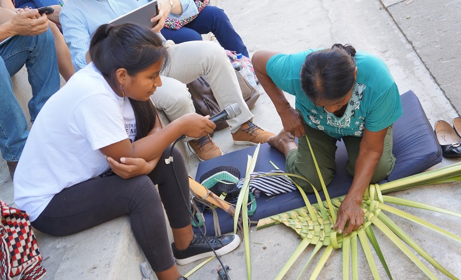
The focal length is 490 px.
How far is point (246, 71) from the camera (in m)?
4.172
